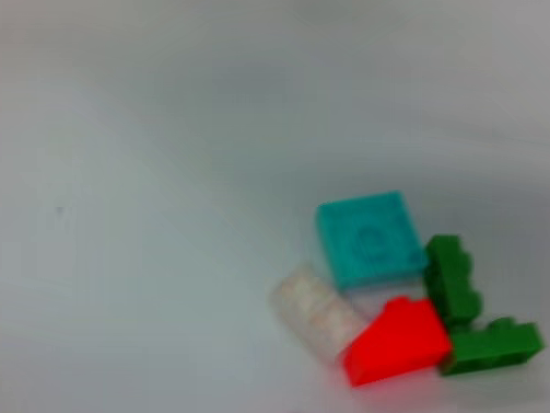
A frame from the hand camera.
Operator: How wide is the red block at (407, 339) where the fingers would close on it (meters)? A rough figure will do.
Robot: 0.02 m.
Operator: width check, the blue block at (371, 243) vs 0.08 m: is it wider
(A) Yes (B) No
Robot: B
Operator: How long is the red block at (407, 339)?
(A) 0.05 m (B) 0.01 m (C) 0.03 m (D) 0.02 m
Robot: C
